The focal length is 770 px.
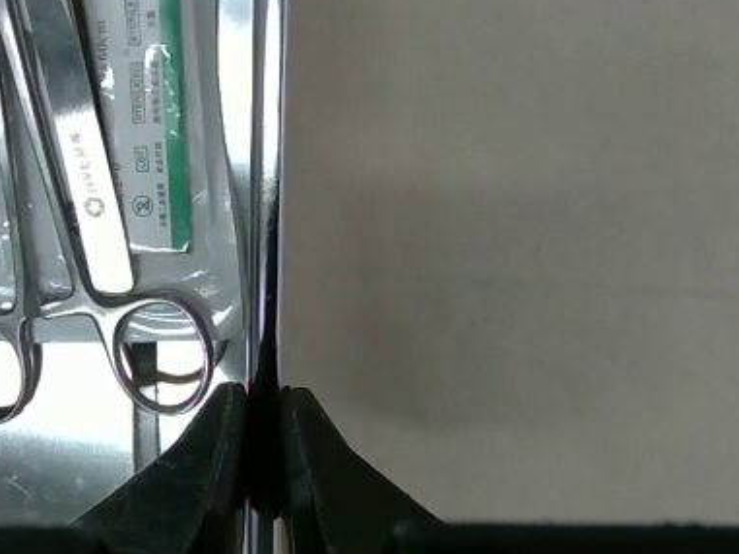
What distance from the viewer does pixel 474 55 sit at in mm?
157

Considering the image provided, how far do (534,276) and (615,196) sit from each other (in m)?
0.023

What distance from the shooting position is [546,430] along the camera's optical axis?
17.9cm

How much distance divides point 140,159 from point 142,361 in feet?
0.146

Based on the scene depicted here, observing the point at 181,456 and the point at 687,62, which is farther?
the point at 687,62

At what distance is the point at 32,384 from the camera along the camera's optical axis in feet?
0.541

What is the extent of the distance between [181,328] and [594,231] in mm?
90

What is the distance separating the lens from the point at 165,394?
0.545 ft

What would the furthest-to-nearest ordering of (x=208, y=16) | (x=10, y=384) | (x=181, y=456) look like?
(x=10, y=384) > (x=208, y=16) > (x=181, y=456)

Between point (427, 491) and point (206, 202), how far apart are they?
0.085m

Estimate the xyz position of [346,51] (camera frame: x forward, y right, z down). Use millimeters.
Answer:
(154, -5, -45)

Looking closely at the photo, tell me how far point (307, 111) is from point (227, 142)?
1.8 centimetres

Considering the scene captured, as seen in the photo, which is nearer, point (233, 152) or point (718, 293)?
point (233, 152)

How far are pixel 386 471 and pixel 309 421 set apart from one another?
0.066m

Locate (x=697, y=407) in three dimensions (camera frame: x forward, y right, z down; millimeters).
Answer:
(180, 72, 29)

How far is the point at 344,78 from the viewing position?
0.155 metres

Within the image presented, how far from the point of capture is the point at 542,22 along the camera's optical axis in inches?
6.18

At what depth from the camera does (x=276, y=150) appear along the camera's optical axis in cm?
14.7

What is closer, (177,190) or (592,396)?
(177,190)

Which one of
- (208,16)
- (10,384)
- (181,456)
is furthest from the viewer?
(10,384)

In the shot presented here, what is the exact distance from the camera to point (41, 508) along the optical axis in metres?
0.174

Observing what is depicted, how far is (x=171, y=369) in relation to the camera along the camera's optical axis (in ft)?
0.540

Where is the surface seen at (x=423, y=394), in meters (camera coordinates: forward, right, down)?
(0.175, 0.012, 0.026)
